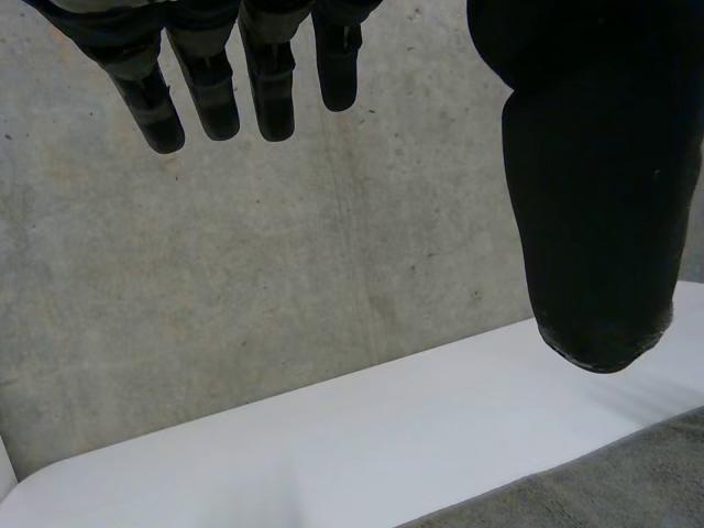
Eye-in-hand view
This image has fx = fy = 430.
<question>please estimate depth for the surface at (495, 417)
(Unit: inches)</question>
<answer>~20.8 in</answer>
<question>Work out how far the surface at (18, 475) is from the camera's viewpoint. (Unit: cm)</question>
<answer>~62.6 cm</answer>
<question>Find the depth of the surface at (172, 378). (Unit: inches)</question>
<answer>~26.7 in</answer>
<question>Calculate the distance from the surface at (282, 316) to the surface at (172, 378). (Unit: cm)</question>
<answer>~19.7 cm</answer>
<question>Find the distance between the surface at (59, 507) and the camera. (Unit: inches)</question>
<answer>~20.8 in</answer>
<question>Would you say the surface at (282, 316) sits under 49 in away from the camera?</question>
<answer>yes</answer>
